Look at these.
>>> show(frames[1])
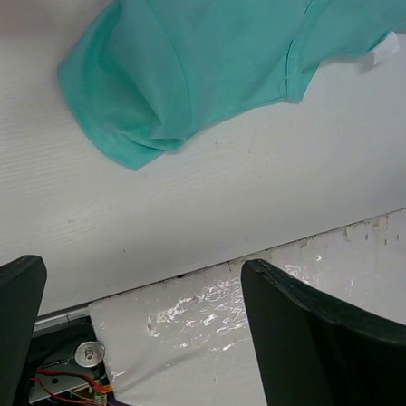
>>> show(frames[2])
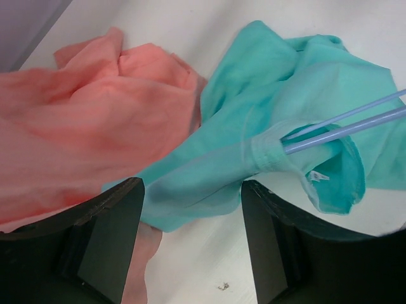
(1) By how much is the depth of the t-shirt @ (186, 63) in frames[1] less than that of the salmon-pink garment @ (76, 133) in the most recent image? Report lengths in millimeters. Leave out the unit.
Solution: 131
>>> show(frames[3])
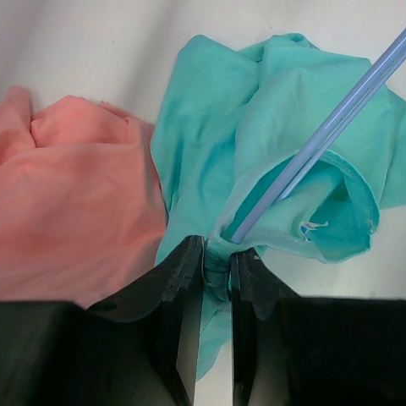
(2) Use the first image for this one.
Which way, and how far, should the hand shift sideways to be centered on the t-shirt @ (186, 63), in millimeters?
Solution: right: 27
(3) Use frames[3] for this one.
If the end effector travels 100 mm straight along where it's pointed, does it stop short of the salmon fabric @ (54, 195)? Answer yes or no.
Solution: yes
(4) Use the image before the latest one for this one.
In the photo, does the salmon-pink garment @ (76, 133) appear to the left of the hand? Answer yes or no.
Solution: yes
